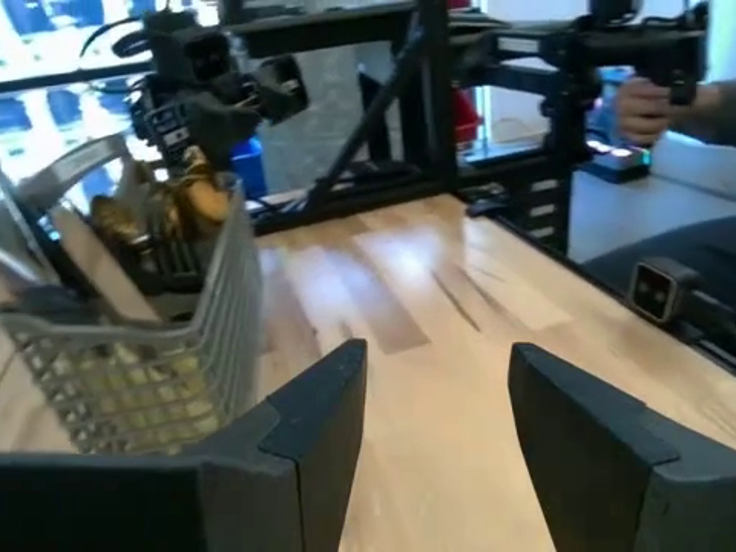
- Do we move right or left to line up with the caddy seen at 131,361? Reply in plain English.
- Left, no doubt.
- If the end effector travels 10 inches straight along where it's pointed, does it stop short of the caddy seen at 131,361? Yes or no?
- No.
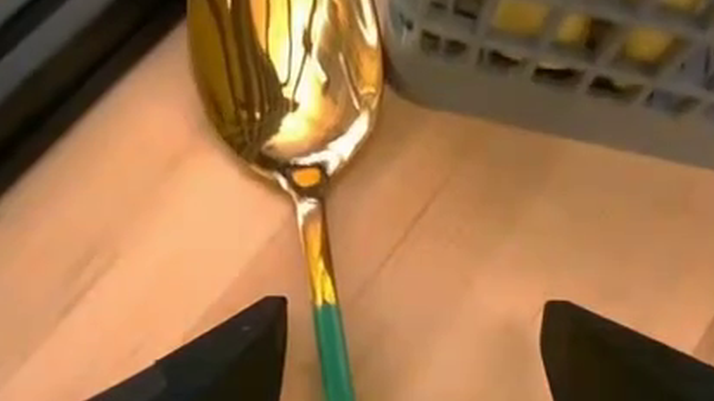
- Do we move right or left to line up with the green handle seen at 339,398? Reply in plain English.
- Left, no doubt.
